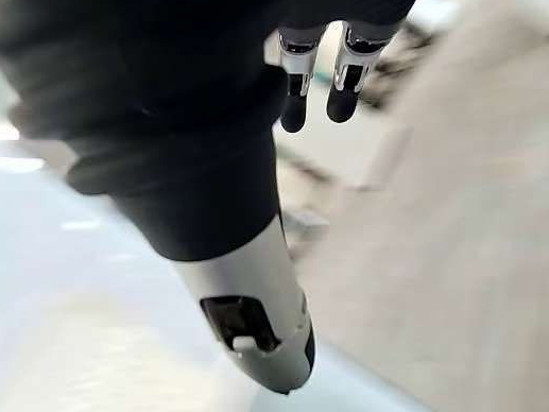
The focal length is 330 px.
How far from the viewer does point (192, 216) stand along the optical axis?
9.3 cm

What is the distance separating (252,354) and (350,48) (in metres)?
0.13

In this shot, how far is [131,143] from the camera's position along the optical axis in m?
0.07

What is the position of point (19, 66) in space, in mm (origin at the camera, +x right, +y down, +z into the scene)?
(-47, -25, 60)

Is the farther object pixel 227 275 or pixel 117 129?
pixel 227 275

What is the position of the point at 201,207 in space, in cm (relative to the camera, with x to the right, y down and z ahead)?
(-1.9, 0.0, 8.8)

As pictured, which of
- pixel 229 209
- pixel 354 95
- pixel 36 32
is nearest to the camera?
pixel 36 32

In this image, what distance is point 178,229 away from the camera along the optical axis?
0.318 feet

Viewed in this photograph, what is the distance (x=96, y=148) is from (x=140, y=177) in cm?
1.1

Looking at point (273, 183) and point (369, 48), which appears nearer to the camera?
point (273, 183)

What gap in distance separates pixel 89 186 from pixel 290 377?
0.330ft

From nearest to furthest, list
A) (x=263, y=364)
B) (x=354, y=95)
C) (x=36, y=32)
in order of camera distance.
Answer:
(x=36, y=32)
(x=263, y=364)
(x=354, y=95)

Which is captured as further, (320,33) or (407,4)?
(320,33)

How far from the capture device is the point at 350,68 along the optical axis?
0.525 feet

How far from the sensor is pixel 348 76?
166 mm

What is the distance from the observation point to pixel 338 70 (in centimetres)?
16.7

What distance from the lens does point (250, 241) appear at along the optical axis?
4.40 inches

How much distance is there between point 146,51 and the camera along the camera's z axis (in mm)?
54

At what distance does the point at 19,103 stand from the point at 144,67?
3.4cm

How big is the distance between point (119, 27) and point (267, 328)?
0.309 feet

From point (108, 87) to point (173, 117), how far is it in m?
0.01

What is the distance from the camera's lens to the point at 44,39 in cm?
5.3

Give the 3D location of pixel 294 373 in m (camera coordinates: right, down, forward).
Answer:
(0.008, 0.065, 0.130)
